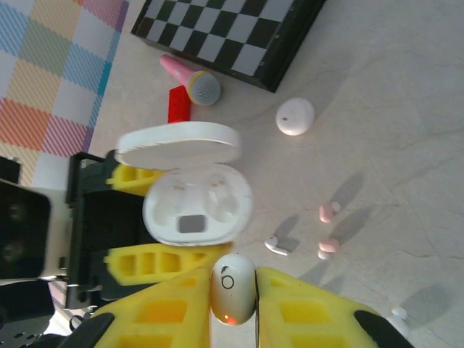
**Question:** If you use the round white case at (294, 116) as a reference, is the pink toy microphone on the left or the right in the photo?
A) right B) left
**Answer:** B)

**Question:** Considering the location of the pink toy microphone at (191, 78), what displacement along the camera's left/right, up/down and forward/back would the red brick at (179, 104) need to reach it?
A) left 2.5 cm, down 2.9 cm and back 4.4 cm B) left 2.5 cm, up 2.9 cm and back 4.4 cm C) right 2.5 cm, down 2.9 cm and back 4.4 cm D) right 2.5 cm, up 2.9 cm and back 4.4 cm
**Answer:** D)

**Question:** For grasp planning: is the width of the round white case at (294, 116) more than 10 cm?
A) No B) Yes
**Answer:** A)

